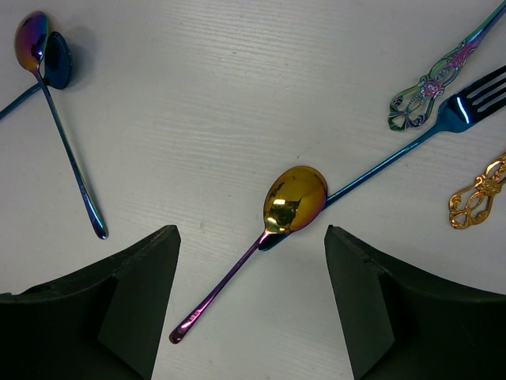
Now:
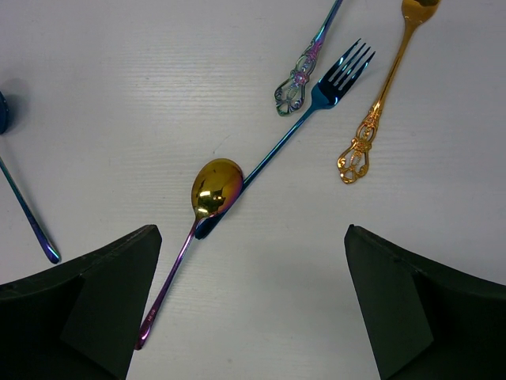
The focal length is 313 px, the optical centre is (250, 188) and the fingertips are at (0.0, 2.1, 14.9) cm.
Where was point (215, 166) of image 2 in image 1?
[296, 173]
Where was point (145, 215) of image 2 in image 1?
[206, 211]
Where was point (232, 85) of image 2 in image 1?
[337, 80]
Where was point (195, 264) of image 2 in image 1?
[252, 275]
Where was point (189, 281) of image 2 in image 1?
[242, 291]
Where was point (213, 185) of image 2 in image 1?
[290, 194]
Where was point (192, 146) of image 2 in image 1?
[273, 143]
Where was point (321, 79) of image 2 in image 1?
[456, 93]
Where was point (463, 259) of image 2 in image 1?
out of view
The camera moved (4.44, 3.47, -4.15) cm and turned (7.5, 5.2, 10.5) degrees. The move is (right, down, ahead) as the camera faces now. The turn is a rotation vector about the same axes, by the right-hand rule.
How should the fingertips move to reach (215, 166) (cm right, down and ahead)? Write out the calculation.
Match in image 1: (296, 173)
Lens distortion: small
Corrected for the turn = (296, 173) rotated by (-7.5, -5.2, -10.5) degrees = (268, 208)
Shift in x = 268 − 215 = 53 px
Pixels from centre = 268 − 250 = 18 px
Depth = (focal length × move right − pixels from centre × move ahead) / shift = (313 × 4.44 − 18 × (-4.15)) / 53 = (1389.72 − (-74.7)) / 53 = 1464.42 / 53 = 27.6 cm
Right of the camera = (x − centre x) × depth / focal length = (215 − 250) × 27.6 / 313 = -3.1 cm
Down from the camera = (y − centre y) × depth / focal length = (166 − 188) × 27.6 / 313 = -1.9 cm
From the fingertips = (right, down, depth) − fingertips = (-3.1, -1.9, 27.6) − (0.0, 2.1, 14.9) = (-3.1, -4.0, 12.7) cm
If I closed now, would that point be between the fingertips? no
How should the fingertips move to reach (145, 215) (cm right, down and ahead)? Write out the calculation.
Match in image 1: (206, 211)
Lens distortion: small
Corrected for the turn = (206, 211) rotated by (-7.5, -5.2, -10.5) degrees = (184, 264)
Shift in y = 264 − 215 = 49 px
Pixels from centre = 264 − 188 = 76 px
Depth = (focal length × move down − pixels from centre × move ahead) / shift = (313 × 3.47 − 76 × (-4.15)) / 49 = (1086.11 − (-315.4)) / 49 = 1401.51 / 49 = 28.6 cm
Right of the camera = (x − centre x) × depth / focal length = (145 − 250) × 28.6 / 313 = -9.6 cm
Down from the camera = (y − centre y) × depth / focal length = (215 − 188) × 28.6 / 313 = 2.5 cm
From the fingertips = (right, down, depth) − fingertips = (-9.6, 2.5, 28.6) − (0.0, 2.1, 14.9) = (-9.6, 0.4, 13.7) cm
If I closed now, would that point be between the fingertips? no
